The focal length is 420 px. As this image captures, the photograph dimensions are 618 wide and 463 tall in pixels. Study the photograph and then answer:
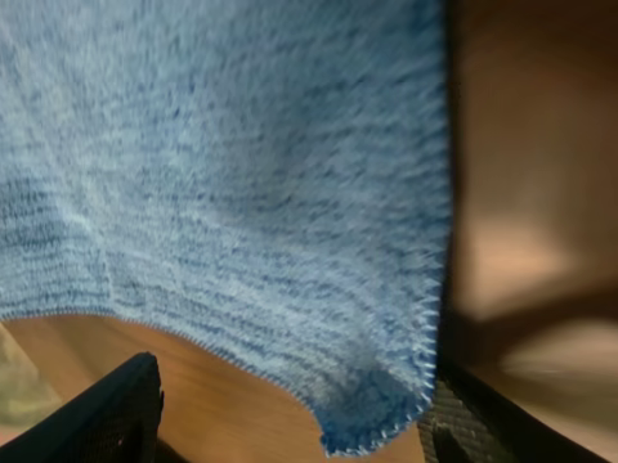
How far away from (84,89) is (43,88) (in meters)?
0.03

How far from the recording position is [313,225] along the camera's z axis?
0.09 m

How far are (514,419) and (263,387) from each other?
112 millimetres

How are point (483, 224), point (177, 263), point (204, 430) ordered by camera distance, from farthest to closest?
1. point (204, 430)
2. point (177, 263)
3. point (483, 224)

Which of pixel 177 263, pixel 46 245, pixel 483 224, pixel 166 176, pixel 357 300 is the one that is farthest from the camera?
pixel 46 245

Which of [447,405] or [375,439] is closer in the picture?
[447,405]

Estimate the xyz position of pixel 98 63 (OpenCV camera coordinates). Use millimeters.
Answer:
(-57, -46, 110)

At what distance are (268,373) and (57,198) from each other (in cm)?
11.7

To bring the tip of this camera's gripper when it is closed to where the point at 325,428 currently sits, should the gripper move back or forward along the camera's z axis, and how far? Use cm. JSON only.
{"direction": "forward", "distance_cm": 3.0}

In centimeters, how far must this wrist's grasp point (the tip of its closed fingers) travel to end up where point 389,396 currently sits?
2.6

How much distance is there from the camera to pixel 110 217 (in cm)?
15.2

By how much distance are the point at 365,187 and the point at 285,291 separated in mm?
42

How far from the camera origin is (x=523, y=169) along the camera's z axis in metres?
0.06

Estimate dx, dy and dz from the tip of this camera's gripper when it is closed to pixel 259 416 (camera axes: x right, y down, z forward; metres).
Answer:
(-0.016, 0.046, 0.086)

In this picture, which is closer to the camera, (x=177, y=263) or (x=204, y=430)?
(x=177, y=263)

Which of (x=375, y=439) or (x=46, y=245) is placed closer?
(x=375, y=439)

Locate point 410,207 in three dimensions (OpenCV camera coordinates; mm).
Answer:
(18, -4, 77)

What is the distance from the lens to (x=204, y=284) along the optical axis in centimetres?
13.3

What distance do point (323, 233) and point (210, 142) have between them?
35 mm

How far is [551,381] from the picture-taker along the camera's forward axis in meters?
0.08

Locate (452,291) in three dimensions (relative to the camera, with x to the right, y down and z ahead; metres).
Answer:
(0.027, 0.011, 0.082)

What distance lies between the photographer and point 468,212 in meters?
0.07

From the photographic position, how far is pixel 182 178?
11.2 cm

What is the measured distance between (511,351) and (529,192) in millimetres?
34

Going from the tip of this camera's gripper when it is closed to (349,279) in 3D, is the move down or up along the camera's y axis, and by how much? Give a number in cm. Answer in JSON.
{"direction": "up", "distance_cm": 2.4}

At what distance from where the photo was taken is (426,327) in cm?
8.5

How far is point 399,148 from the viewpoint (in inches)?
2.83
